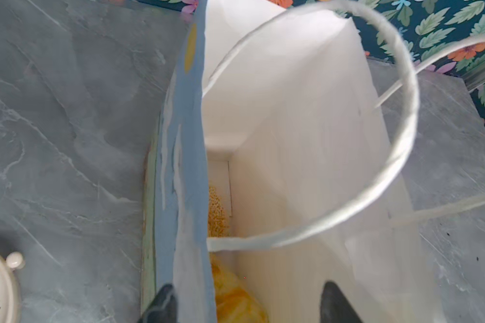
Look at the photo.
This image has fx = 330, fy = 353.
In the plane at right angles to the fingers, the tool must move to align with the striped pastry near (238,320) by 0.4 inches to the left and 7.6 inches down.
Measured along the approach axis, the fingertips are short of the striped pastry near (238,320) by 4.7 inches.
